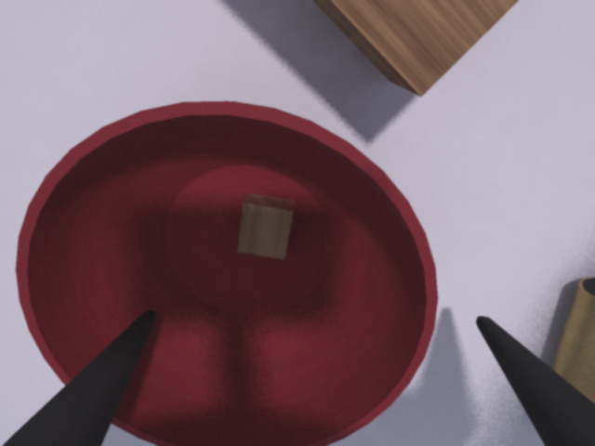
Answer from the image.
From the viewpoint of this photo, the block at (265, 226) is 14.4 cm away.
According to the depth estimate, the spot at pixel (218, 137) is 13.0 cm from the camera.
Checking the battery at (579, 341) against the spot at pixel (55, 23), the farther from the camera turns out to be the battery at (579, 341).
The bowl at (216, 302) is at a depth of 16.8 cm.
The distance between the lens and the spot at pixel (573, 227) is 15.7 cm.
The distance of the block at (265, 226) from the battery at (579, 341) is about 12.4 cm.
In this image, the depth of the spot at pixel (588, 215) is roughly 15.5 cm.
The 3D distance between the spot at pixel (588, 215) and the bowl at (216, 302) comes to 14.3 cm.
